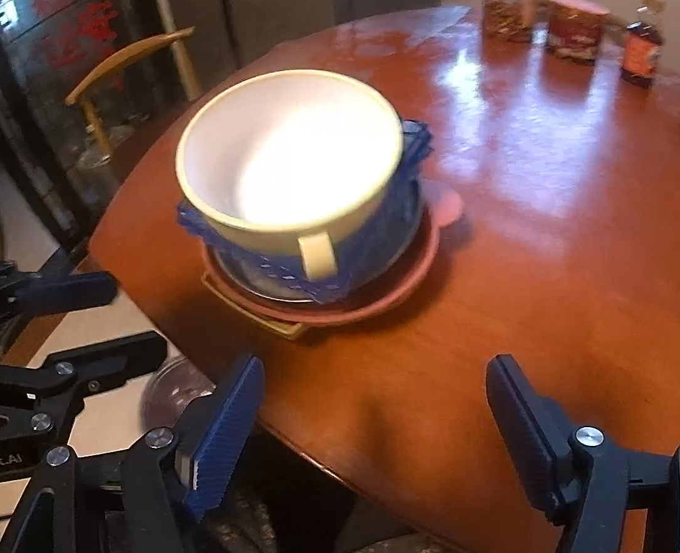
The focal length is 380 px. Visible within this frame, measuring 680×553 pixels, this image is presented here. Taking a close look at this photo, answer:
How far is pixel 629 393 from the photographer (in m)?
0.170

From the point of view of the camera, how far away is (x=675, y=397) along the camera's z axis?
0.521 ft

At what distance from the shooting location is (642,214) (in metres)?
0.248

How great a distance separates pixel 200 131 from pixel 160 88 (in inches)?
71.39

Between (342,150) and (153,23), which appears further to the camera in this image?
(153,23)

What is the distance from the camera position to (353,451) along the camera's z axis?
0.182 meters

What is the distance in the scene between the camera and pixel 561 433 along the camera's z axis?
0.236ft

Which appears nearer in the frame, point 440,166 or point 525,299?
point 525,299

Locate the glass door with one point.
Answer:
[12,20]

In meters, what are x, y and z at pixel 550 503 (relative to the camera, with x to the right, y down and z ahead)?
(0.042, 0.048, 0.061)

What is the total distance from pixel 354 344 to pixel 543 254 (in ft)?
0.471

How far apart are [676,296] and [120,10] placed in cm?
190.4

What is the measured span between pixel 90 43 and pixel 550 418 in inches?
71.42

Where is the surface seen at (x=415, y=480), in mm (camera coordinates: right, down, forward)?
(35, 101, 168)

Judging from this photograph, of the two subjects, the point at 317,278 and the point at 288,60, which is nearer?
the point at 317,278

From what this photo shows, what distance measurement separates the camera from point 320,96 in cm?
19.5

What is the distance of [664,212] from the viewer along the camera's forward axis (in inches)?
9.70

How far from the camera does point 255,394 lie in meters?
0.109
